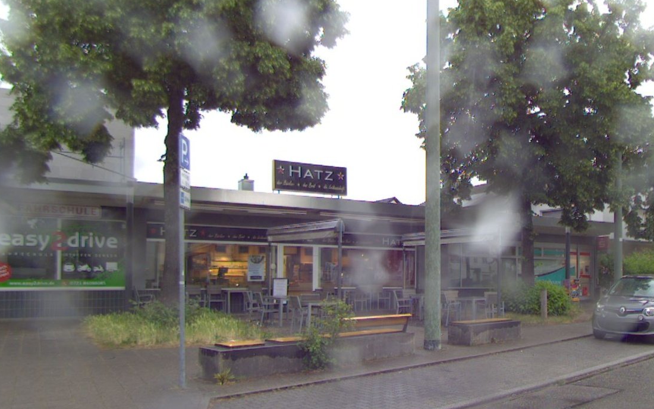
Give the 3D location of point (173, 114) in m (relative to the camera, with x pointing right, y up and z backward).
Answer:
(-3.60, 2.03, -14.73)

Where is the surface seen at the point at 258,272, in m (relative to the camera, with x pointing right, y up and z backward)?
(-2.38, -2.34, -21.21)

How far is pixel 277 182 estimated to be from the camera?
2043cm

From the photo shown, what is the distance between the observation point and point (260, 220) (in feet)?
69.7

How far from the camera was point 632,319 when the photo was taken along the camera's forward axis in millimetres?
12465

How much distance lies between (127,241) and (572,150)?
14694 millimetres

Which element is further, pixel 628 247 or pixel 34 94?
pixel 628 247

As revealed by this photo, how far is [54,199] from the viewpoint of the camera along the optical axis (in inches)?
734

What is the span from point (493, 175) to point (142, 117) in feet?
37.3

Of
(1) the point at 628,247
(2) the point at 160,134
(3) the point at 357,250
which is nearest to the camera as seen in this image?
(2) the point at 160,134

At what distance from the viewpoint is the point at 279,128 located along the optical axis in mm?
15023

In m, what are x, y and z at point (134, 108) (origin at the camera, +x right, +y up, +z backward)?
(-3.64, 1.73, -11.97)

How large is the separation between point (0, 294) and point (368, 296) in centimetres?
1196

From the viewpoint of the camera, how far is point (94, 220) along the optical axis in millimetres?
22644

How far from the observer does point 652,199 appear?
23447mm

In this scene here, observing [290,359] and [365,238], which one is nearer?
[290,359]

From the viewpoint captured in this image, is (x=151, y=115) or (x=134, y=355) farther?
(x=151, y=115)

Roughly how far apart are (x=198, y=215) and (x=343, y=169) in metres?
5.29

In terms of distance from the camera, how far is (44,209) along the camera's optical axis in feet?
60.6

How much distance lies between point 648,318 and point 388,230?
1229cm

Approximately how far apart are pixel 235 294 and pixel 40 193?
651 cm

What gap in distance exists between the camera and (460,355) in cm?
1026

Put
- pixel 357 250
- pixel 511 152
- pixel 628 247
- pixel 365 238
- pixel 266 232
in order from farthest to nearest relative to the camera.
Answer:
1. pixel 628 247
2. pixel 357 250
3. pixel 365 238
4. pixel 511 152
5. pixel 266 232
